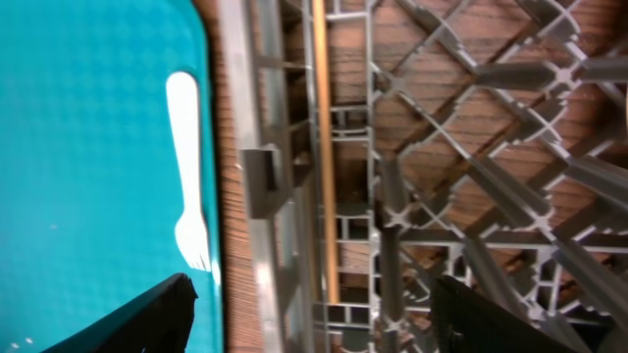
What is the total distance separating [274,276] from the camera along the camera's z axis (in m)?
0.140

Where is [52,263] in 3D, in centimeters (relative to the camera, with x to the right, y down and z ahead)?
(-24.7, 8.4, 30.1)

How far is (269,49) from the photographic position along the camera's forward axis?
14.0cm

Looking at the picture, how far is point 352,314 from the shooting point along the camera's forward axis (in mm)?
237

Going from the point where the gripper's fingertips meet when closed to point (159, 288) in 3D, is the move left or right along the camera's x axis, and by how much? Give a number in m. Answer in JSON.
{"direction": "left", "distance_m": 0.038}

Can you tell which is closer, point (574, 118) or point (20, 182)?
point (574, 118)

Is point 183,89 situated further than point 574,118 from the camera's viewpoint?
Yes

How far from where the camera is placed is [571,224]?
19.7 centimetres

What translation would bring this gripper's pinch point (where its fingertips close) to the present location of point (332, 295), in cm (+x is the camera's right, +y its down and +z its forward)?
(1.5, 5.2, 13.3)

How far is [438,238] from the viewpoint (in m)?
0.208

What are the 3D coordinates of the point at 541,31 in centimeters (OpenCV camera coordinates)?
(11.6, -7.2, 15.8)

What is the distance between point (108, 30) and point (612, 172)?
12.34 inches

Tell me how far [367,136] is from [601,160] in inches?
5.23

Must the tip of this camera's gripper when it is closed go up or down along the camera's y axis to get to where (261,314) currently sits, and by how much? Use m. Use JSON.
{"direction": "down", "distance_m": 0.029}

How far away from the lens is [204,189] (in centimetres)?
24.2

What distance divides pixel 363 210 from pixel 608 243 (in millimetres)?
147

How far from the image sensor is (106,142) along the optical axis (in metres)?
0.252

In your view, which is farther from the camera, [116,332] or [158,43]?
[158,43]

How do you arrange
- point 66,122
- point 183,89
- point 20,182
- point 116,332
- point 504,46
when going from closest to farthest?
point 116,332 → point 504,46 → point 183,89 → point 66,122 → point 20,182

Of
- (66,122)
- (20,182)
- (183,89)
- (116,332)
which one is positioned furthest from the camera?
(20,182)

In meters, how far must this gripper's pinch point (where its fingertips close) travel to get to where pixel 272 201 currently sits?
0.056

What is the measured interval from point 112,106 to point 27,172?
0.374 feet

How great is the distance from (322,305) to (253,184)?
0.136m

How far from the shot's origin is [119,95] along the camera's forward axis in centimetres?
23.7

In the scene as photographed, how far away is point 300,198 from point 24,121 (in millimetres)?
255

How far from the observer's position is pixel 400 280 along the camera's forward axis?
0.543ft

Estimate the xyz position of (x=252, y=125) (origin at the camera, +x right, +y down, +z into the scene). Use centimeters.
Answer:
(-2.2, -1.9, 12.1)
